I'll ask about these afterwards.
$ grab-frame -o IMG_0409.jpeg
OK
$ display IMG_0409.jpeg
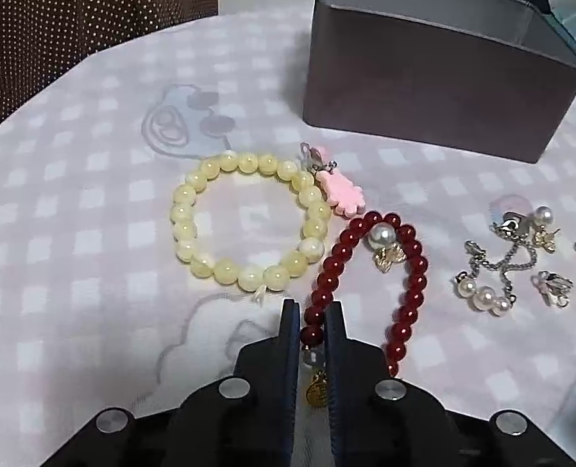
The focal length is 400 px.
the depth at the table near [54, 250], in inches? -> About 5.8 inches.
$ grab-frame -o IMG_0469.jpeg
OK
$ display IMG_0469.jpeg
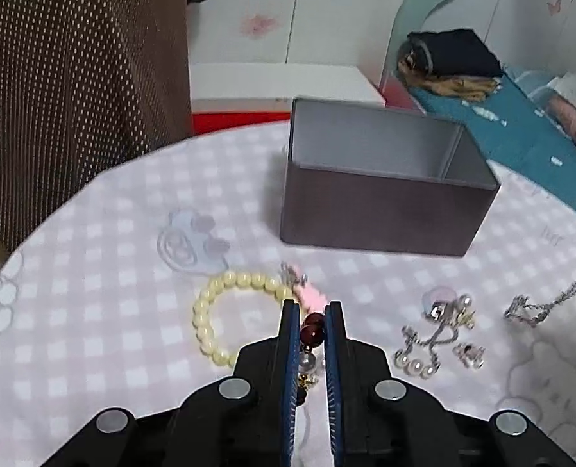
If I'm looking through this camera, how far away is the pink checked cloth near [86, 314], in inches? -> About 8.6 inches.
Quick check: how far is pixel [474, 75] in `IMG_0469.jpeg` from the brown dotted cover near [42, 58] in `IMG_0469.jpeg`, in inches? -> About 48.6 inches.
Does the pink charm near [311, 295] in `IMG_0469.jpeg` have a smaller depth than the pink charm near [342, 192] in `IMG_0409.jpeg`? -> No.
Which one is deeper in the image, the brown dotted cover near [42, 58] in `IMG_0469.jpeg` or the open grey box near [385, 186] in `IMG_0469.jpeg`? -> The brown dotted cover.
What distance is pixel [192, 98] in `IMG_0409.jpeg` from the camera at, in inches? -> About 8.3 inches.
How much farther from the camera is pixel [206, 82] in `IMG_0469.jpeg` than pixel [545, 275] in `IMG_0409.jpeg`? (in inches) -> 39.4 inches.
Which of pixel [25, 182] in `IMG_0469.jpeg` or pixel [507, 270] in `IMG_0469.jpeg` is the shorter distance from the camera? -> Pixel [507, 270] in `IMG_0469.jpeg`.
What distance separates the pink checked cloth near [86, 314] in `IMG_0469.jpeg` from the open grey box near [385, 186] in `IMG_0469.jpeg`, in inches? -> About 7.9 inches.
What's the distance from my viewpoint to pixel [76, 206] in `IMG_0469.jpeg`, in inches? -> About 11.0 inches.
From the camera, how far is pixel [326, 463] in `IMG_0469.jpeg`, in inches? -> About 6.8 inches.
